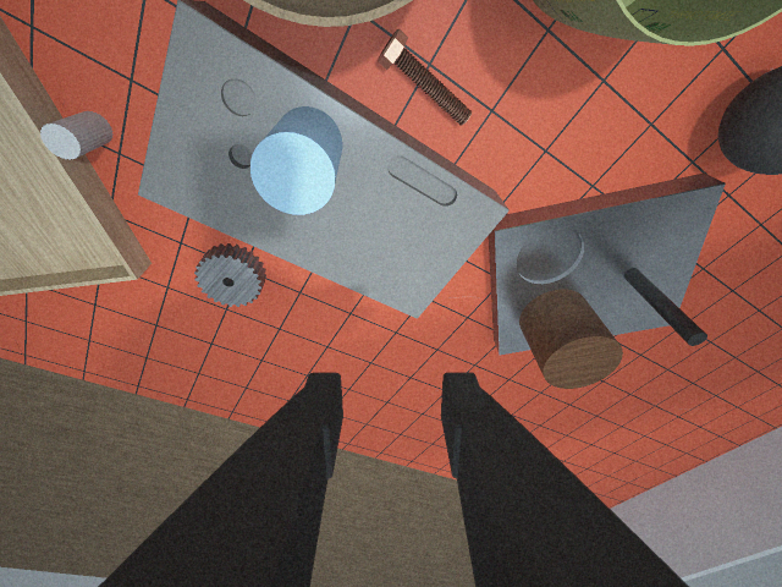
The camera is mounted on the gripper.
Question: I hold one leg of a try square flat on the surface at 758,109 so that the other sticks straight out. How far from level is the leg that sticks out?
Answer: roughly 12°

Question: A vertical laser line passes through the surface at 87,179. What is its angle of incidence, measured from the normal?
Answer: roughly 90°

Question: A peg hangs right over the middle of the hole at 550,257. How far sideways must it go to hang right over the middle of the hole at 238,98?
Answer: roughly 0.215 m

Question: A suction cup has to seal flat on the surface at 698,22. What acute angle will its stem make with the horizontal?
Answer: roughly 1°

